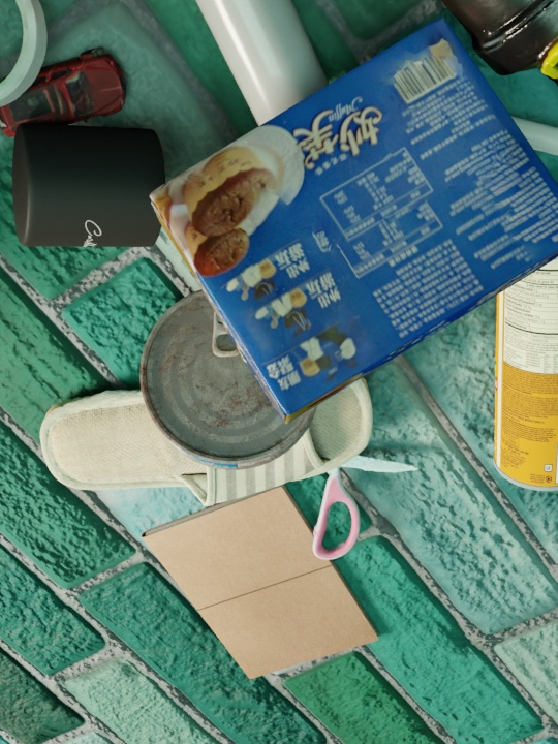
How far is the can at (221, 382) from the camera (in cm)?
68.9
